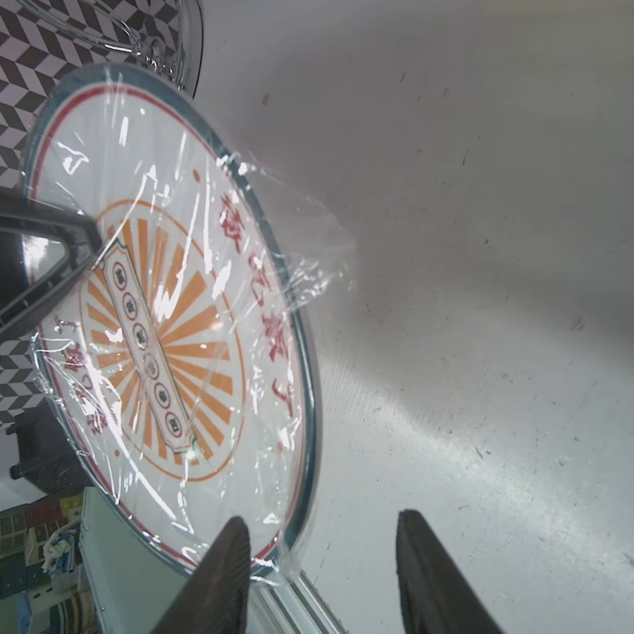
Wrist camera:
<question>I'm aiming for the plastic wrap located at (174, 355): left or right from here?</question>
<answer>Left.</answer>
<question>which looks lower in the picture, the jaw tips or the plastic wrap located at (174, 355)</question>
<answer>The jaw tips.</answer>
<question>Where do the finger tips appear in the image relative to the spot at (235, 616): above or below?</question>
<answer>Above.</answer>
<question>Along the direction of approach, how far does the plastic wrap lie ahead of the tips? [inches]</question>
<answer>2.4 inches.</answer>
